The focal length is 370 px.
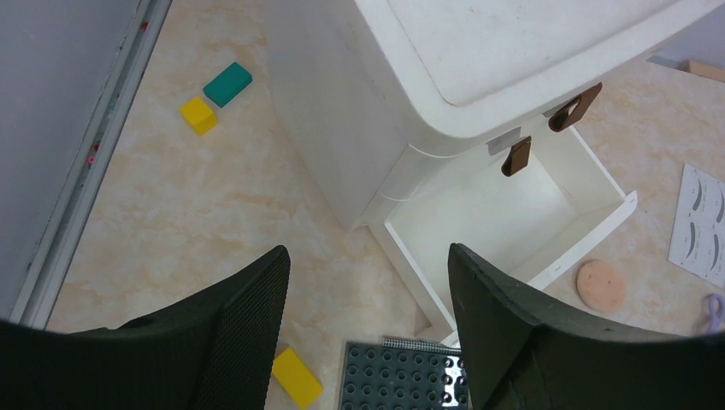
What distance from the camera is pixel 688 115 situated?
1.759 ft

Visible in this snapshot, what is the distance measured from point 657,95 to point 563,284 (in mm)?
340

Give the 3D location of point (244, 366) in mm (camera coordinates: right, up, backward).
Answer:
(-32, -41, -95)

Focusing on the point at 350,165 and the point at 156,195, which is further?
the point at 156,195

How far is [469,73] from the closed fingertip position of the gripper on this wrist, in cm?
10.0

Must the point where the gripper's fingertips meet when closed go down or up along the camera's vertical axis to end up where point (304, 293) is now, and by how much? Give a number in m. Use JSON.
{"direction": "down", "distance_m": 0.070}

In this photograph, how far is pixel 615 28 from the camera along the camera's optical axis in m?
0.204

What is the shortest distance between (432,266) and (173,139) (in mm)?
307

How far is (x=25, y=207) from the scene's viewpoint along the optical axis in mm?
359

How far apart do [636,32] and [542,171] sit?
266 mm

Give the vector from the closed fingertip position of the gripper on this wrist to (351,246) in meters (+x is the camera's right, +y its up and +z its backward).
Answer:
(-0.018, -0.025, -0.244)

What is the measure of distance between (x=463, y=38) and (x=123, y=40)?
0.466m

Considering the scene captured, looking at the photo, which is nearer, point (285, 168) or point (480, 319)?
point (480, 319)

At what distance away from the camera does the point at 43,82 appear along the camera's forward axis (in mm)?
352

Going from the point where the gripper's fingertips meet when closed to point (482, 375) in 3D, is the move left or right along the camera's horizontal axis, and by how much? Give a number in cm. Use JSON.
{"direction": "right", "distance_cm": 3.3}

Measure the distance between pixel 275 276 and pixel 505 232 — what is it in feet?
1.157

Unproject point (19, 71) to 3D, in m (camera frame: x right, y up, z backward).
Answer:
(-0.309, 0.119, -0.324)

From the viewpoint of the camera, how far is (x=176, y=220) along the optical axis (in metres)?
0.368

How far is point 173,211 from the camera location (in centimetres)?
37.0

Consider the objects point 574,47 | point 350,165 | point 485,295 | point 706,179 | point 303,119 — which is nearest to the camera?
point 485,295

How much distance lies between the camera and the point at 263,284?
110mm

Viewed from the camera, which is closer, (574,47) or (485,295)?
(485,295)

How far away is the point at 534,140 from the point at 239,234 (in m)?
0.356

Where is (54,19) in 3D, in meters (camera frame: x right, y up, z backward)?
(-0.302, 0.179, -0.351)

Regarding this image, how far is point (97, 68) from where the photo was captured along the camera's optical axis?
42.5cm

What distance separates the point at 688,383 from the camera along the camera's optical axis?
0.043m

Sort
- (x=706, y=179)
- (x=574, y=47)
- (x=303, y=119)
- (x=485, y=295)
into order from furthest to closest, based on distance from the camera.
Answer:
(x=706, y=179), (x=303, y=119), (x=574, y=47), (x=485, y=295)
